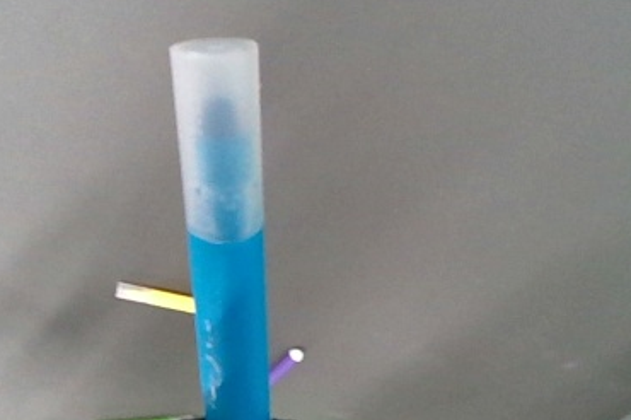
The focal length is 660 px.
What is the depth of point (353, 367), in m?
0.791
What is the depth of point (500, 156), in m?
0.576
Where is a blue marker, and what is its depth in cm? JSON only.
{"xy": [215, 72], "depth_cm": 11.1}
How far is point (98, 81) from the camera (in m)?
0.507
